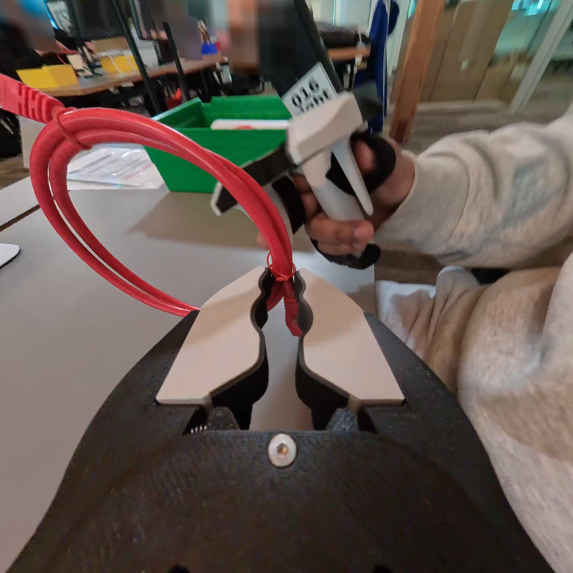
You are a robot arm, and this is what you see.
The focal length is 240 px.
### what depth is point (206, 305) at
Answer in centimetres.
Point (206, 305) sits about 9.7 cm away.

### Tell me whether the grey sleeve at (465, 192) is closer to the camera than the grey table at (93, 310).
Yes.

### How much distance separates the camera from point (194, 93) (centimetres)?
Looks like 353.4 cm.

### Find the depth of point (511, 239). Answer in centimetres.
It's about 23.7 cm away.

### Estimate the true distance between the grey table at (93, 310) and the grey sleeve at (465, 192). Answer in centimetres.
39.3 cm

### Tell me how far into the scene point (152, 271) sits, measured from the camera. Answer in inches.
Maybe 11.6 in.

